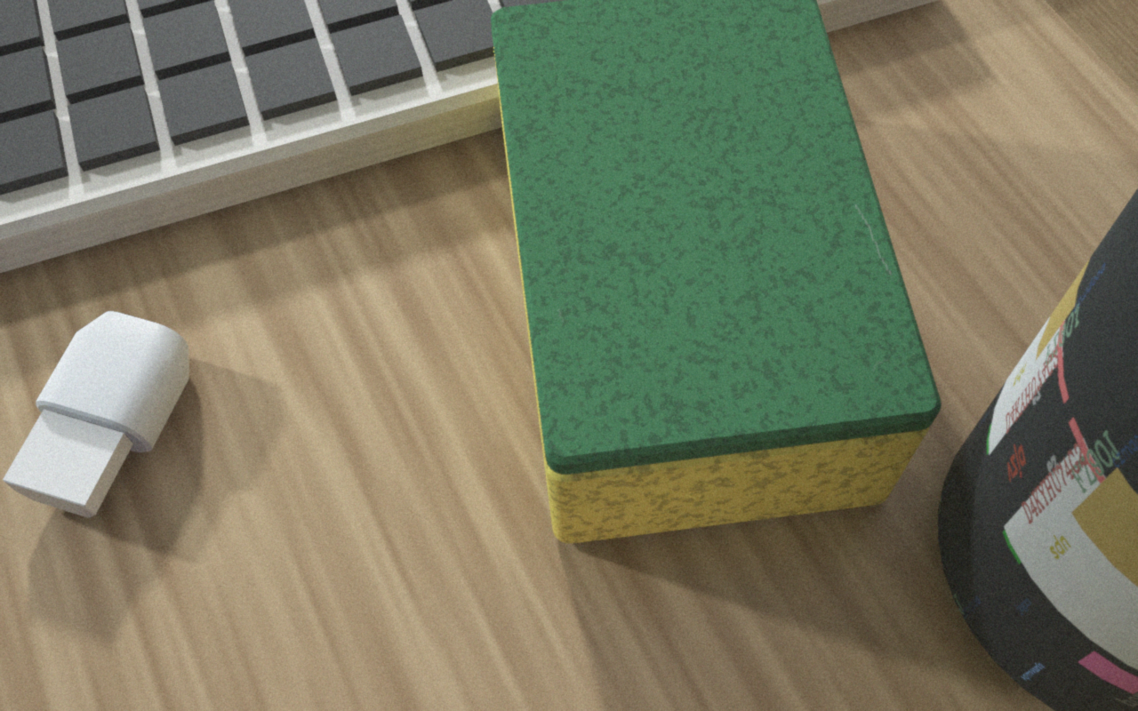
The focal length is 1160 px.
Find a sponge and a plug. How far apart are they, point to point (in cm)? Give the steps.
Sponge: at (702, 267), depth ≈ 19.4 cm
Plug: at (100, 411), depth ≈ 21.3 cm
Offset across the image ≈ 11.1 cm
Depth offset = 21.3 − 19.4 = 1.9 cm
Straight-line distance = √(offset across the image² + depth offset²) = √(11.1² + 1.9²) = 11.3 cm
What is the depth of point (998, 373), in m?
0.23
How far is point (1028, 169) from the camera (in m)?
0.25
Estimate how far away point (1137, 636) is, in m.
0.16
